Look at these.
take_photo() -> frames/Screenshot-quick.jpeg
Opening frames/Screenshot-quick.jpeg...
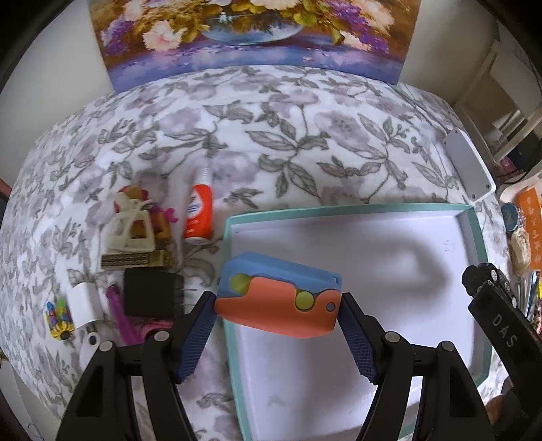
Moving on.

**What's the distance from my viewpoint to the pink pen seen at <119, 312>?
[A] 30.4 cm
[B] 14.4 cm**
B

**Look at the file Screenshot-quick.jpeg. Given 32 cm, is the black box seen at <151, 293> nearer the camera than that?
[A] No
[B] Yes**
B

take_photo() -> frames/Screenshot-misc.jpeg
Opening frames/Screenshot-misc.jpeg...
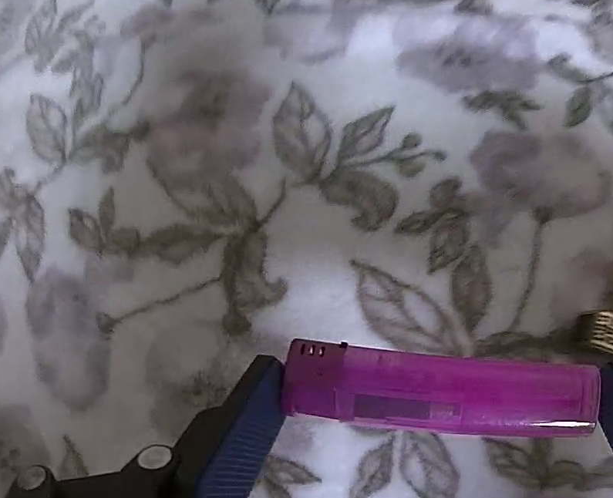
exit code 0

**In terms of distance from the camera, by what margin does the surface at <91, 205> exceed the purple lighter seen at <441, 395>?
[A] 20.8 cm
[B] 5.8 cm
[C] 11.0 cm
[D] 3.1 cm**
C

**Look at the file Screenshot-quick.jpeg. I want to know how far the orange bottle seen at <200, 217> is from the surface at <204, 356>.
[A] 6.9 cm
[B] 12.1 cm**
B

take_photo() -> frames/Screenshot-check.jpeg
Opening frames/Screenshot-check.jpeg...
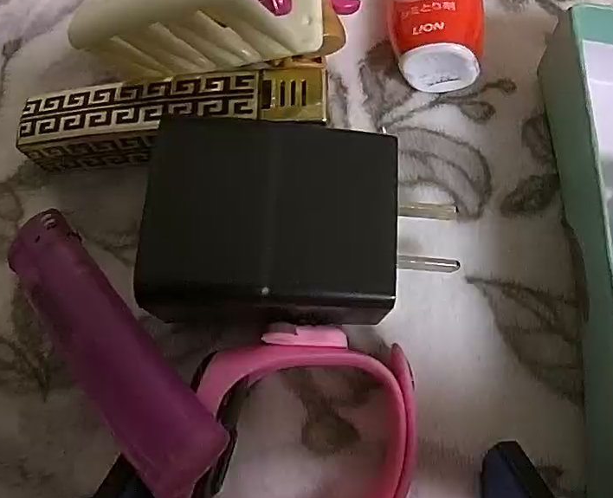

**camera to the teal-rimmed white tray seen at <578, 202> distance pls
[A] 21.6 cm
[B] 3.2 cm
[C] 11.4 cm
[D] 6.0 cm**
C

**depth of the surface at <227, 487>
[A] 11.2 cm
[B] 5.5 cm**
A

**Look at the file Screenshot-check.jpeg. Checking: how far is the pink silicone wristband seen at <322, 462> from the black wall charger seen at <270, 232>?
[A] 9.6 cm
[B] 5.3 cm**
B

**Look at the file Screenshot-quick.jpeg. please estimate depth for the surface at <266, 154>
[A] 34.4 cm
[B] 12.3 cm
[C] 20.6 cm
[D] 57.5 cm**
C

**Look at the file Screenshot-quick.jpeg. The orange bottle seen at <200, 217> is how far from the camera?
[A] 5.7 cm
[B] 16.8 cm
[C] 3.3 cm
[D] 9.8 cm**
B

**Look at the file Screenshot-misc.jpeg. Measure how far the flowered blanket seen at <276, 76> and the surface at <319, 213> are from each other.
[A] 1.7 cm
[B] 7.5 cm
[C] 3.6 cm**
B

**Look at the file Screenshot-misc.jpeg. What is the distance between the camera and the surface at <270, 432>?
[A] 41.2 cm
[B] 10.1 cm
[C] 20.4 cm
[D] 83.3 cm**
B

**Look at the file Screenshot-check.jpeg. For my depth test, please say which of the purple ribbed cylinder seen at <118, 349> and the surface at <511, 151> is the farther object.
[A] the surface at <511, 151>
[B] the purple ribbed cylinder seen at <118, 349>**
A

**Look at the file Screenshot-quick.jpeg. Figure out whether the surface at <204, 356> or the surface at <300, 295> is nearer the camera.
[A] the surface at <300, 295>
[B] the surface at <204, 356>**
A

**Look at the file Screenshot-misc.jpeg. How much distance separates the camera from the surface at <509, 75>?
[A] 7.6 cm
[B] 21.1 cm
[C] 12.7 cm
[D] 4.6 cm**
B

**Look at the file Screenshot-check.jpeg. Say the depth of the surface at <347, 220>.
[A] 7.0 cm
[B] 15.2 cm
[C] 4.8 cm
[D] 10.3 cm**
D

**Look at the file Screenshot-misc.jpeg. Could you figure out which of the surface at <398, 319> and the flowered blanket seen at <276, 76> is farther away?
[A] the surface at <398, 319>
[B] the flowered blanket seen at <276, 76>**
B

